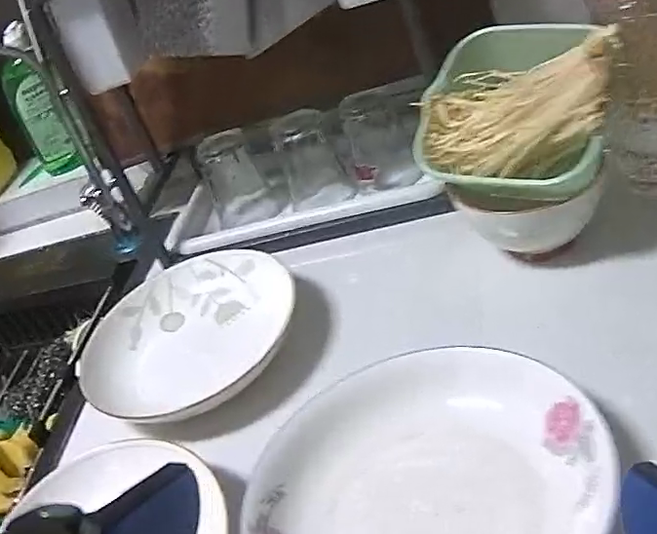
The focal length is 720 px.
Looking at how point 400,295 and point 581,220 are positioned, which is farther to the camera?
point 400,295

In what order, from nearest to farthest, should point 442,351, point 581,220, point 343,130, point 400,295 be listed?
point 442,351 → point 581,220 → point 400,295 → point 343,130

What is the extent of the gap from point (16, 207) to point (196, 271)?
426mm

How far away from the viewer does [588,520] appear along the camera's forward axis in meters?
0.313

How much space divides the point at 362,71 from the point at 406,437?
1.122 ft

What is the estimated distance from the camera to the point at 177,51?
0.551 meters

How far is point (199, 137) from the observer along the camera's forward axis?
68.4cm

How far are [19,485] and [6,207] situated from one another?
429mm

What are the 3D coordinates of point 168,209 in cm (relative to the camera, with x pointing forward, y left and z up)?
(79.2, 18.0, 6.5)

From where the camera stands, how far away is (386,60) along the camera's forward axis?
23.97 inches

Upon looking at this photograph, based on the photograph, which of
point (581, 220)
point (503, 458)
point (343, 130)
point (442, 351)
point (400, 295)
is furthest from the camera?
point (343, 130)

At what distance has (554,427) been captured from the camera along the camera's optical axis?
37.0cm

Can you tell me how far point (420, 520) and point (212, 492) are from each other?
12.1 centimetres

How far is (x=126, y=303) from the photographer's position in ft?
1.950

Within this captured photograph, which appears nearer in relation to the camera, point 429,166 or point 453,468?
point 453,468

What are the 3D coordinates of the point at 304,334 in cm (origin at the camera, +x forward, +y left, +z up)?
(53.6, 1.8, -5.0)

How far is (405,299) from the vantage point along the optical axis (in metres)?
0.531

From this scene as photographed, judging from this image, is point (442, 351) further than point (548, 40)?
No

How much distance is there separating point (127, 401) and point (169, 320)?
0.089 metres

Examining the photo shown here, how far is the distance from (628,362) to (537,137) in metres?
0.156

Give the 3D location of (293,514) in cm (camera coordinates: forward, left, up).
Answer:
(38.6, 2.1, -13.8)

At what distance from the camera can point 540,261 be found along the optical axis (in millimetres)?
511

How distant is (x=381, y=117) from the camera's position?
624 mm
